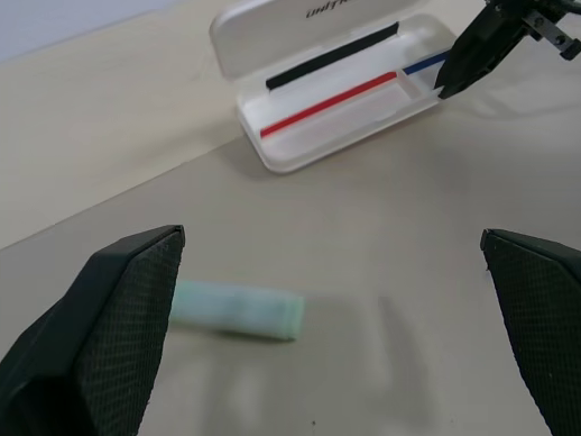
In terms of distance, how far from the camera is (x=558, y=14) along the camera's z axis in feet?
0.84

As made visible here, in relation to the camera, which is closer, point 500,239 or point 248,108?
point 500,239

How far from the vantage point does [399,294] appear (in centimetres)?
24.8

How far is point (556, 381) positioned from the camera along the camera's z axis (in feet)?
0.24

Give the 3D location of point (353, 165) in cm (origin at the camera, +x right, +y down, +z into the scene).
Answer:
(4.6, -3.8, 32.3)

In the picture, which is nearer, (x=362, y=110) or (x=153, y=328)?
(x=153, y=328)

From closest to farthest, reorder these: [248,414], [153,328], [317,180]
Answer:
1. [153,328]
2. [248,414]
3. [317,180]

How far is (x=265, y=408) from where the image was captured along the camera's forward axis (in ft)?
0.72

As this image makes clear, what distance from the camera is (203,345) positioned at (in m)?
0.24

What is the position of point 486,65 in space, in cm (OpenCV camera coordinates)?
(14.4, -11.2, 31.7)

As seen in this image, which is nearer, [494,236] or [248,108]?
[494,236]

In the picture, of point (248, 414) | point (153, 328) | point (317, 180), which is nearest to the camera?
point (153, 328)

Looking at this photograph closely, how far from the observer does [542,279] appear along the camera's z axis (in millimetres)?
79

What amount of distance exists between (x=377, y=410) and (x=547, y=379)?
0.487 feet

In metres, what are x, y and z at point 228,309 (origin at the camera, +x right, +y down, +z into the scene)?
(-0.035, 0.052, 0.253)

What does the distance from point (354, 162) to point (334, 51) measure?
101 mm

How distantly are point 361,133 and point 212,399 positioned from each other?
21.2 cm

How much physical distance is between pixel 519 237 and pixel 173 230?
0.07m

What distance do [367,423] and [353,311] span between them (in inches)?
2.30

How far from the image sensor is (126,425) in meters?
0.07

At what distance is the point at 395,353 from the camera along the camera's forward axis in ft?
0.75

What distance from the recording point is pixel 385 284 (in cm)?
25.4

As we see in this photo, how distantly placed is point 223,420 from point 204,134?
0.25 meters
